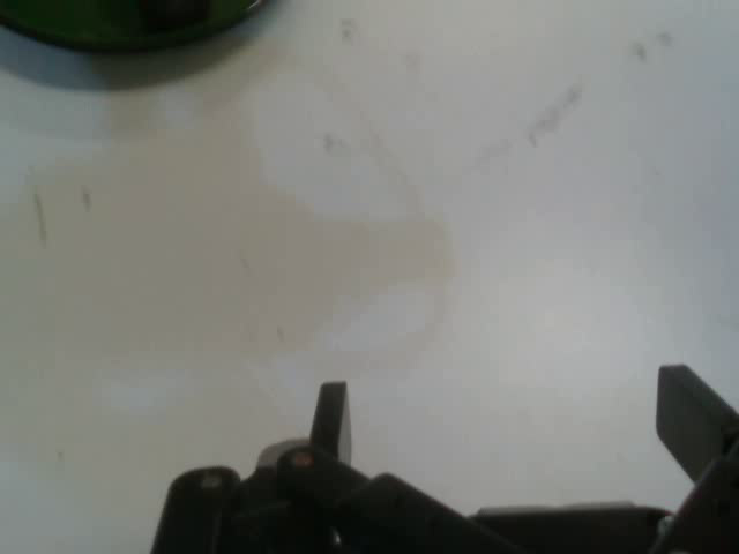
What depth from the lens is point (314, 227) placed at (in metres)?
0.368

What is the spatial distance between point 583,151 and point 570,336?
0.360ft

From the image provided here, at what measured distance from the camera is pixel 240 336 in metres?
0.347

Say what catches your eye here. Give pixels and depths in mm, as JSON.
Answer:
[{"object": "green plate", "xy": [117, 28], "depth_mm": 387}]

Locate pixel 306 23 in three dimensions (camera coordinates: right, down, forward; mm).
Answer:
(-37, -145, 403)

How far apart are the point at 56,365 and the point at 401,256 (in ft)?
0.580

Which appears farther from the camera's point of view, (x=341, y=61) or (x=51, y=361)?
(x=341, y=61)

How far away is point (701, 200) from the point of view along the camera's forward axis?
40.3 centimetres

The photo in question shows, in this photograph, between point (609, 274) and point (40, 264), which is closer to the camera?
point (40, 264)

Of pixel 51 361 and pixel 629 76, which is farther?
pixel 629 76

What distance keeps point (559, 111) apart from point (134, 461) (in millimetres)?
296

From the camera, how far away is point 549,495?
34.5 cm

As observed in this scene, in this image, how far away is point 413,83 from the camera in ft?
1.316

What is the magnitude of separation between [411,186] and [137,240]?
14.6cm

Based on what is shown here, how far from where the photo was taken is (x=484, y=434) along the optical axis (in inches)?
13.75

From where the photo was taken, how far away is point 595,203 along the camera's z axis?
394 mm

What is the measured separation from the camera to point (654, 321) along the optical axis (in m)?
0.378

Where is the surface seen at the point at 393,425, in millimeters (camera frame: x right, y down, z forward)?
(11, 74, 345)
